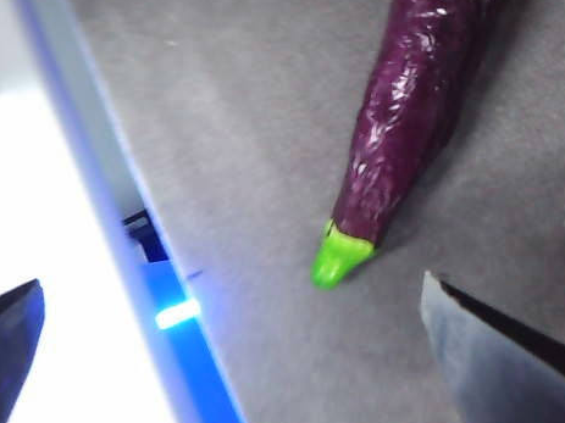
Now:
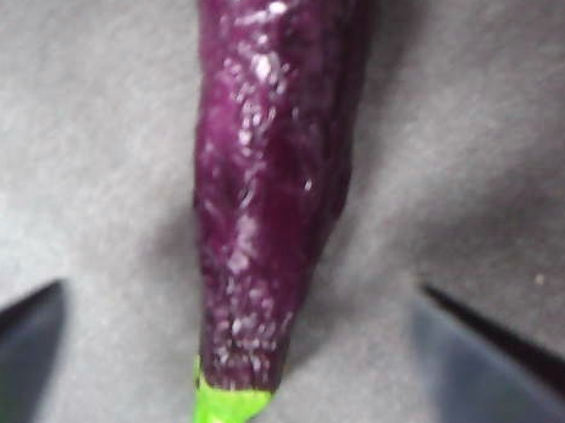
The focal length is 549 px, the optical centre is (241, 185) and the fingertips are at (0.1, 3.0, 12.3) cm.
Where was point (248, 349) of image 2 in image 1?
[368, 211]
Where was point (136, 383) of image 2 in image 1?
[277, 240]
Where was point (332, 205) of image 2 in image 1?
[440, 137]
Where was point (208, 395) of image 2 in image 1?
[333, 240]
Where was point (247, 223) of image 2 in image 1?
[390, 131]
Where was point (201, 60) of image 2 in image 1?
[387, 34]
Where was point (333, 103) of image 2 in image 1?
[456, 73]
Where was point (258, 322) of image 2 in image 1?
[378, 197]
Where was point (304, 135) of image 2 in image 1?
[437, 86]
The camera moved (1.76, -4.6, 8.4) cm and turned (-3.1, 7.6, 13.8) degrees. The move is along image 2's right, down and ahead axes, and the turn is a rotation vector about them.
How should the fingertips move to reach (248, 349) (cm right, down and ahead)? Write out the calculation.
Same point in image 1: (368, 211)
Lens distortion: small
Corrected for the turn = (368, 211) rotated by (3.1, -7.6, -13.8) degrees = (293, 160)
Disparity in y = 160 - 349 = -189 px
Pixels from centre = 160 - 185 = -25 px
Depth = (focal length · move down - pixels from centre · move ahead) / disparity = (549 · (-4.6) - (-25) · 8.4) / (-189) = (-2525.4 - (-210)) / (-189) = -2315.4 / (-189) = 12.3 cm
Right of the camera = (x - centre x) · depth / focal length = (248 - 241) · 12.3 / 549 = 0.2 cm
Down from the camera = (y - centre y) · depth / focal length = (349 - 185) · 12.3 / 549 = 3.7 cm
From the fingertips = (right, down, depth) - fingertips = (0.2, 3.7, 12.3) - (0.1, 3.0, 12.3) = (0.1, 0.7, 0.0) cm
Between the fingers? yes
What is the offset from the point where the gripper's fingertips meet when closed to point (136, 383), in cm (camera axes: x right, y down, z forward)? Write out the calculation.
Same point in image 1: (277, 240)
Lens distortion: small
Corrected for the turn = (277, 240) rotated by (3.1, -7.6, -13.8) degrees = (213, 209)
Disparity in y = 209 - 383 = -174 px
Pixels from centre = 209 - 185 = 24 px
Depth = (focal length · move down - pixels from centre · move ahead) / disparity = (549 · (-4.6) - 24 · 8.4) / (-174) = (-2525.4 - 201.6) / (-174) = -2727 / (-174) = 15.7 cm
Right of the camera = (x - centre x) · depth / focal length = (136 - 241) · 15.7 / 549 = -3.0 cm
Down from the camera = (y - centre y) · depth / focal length = (383 - 185) · 15.7 / 549 = 5.7 cm
From the fingertips = (right, down, depth) - fingertips = (-3.0, 5.7, 15.7) - (0.1, 3.0, 12.3) = (-3.1, 2.7, 3.4) cm
Between the fingers? no
